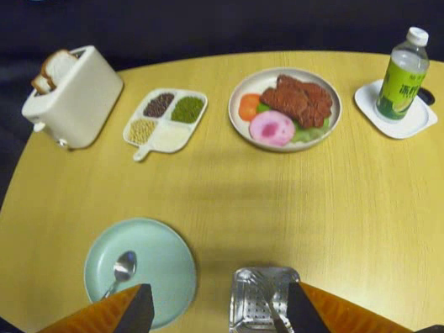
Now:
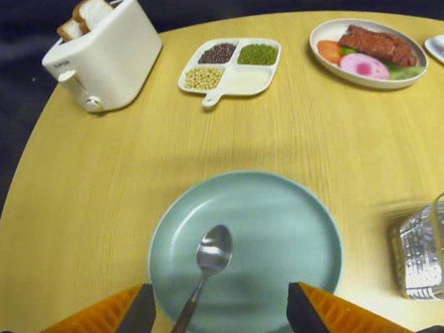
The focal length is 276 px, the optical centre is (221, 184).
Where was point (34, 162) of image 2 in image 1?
[22, 184]
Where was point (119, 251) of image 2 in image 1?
[72, 262]
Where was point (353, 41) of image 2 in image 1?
[271, 97]
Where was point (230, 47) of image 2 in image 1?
[169, 98]
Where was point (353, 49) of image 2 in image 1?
[269, 106]
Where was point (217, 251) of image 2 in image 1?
[125, 271]
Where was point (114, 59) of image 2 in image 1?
[75, 112]
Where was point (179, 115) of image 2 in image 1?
[121, 161]
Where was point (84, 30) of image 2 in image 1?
[51, 86]
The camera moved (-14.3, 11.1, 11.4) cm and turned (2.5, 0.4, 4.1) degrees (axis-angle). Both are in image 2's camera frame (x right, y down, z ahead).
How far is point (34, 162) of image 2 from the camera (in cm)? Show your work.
In image 1: (22, 184)
Lens distortion: too large to triangulate
Depth by eye ≈ 45.4 cm
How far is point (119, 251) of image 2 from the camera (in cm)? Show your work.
In image 1: (72, 262)
Lens distortion: too large to triangulate
Depth by eye ≈ 32.6 cm
